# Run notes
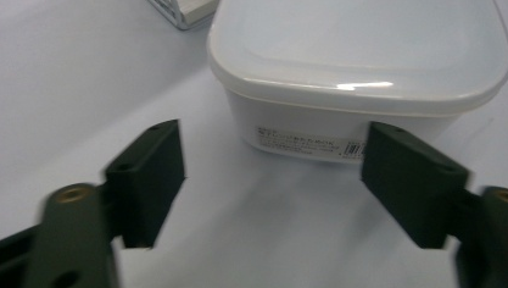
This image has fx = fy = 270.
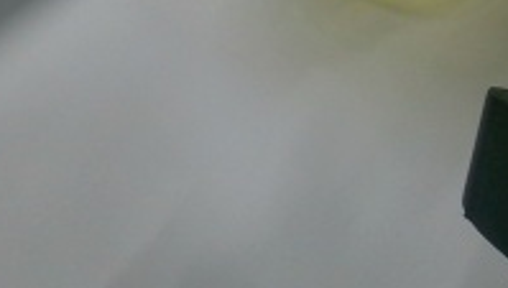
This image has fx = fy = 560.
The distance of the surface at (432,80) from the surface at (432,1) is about 0.035 m.
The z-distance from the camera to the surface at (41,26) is 0.183 m.
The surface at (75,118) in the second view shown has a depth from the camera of 0.165 m.
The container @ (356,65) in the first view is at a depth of 0.100 m.
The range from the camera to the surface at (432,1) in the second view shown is 0.198 m.
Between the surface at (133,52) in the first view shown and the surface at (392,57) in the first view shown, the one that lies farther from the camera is the surface at (133,52) in the first view shown.
